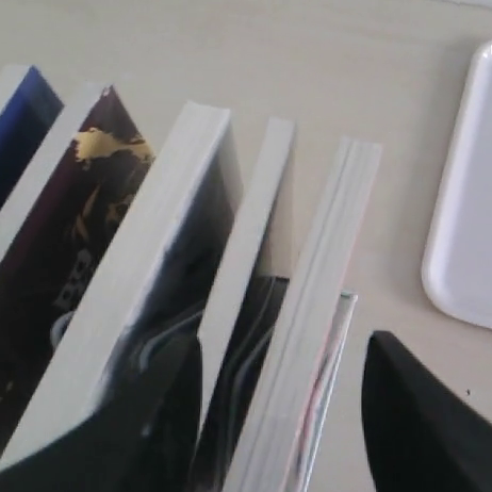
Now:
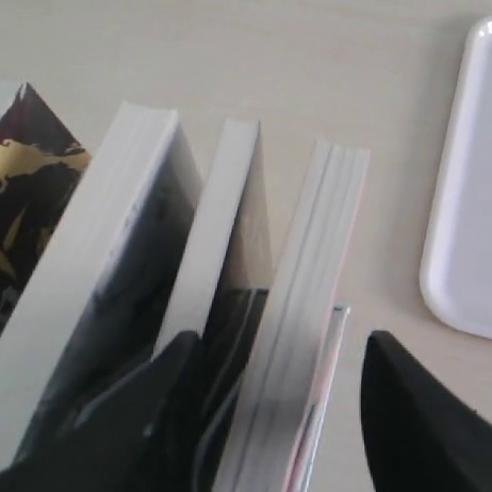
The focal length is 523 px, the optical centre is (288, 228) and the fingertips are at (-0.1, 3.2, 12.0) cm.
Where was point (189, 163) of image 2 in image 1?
[232, 158]
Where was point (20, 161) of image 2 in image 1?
[100, 146]
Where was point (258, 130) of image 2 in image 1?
[295, 128]
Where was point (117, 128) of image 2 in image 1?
[182, 122]
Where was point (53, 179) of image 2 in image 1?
[122, 163]
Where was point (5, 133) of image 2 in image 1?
[92, 122]
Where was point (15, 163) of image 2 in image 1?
[97, 147]
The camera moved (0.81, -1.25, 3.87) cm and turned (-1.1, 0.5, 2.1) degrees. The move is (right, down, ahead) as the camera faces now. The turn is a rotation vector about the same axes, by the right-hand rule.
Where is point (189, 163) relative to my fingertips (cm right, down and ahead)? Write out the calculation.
Same point in image 1: (232, 158)
Lens distortion: small
Without the rotation = (232, 158) rotated by (1.1, -0.5, -2.1) degrees = (224, 150)
Parallax in x = 224 − 189 = 35 px
Pixels from centre = 224 − 288 = -64 px
Depth = (focal length × move right − pixels from centre × move ahead) ÷ parallax = (523 × 0.81 − (-64) × 3.87) ÷ 35 = (423.63 − (-247.68)) ÷ 35 = 671.31 ÷ 35 = 19.2 cm
Right of the camera = (x − centre x) × depth ÷ focal length = (189 − 288) × 19.2 ÷ 523 = -3.6 cm
Down from the camera = (y − centre y) × depth ÷ focal length = (163 − 228) × 19.2 ÷ 523 = -2.4 cm
From the fingertips = (right, down, depth) − fingertips = (-3.6, -2.4, 19.2) − (-0.1, 3.2, 12.0) = (-3.5, -5.6, 7.2) cm
Between the fingers? no
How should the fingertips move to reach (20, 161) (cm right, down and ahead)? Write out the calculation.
Same point in image 1: (100, 146)
Lens distortion: small
Without the rotation = (100, 146) rotated by (1.1, -0.5, -2.1) degrees = (91, 142)
Parallax in x = 91 − 20 = 71 px
Pixels from centre = 91 − 288 = -197 px
Depth = (focal length × move right − pixels from centre × move ahead) ÷ parallax = (523 × 0.81 − (-197) × 3.87) ÷ 71 = (423.63 − (-762.39)) ÷ 71 = 1186.02 ÷ 71 = 16.7 cm
Right of the camera = (x − centre x) × depth ÷ focal length = (20 − 288) × 16.7 ÷ 523 = -8.6 cm
Down from the camera = (y − centre y) × depth ÷ focal length = (161 − 228) × 16.7 ÷ 523 = -2.1 cm
From the fingertips = (right, down, depth) − fingertips = (-8.6, -2.1, 16.7) − (-0.1, 3.2, 12.0) = (-8.5, -5.3, 4.7) cm
Between the fingers? no
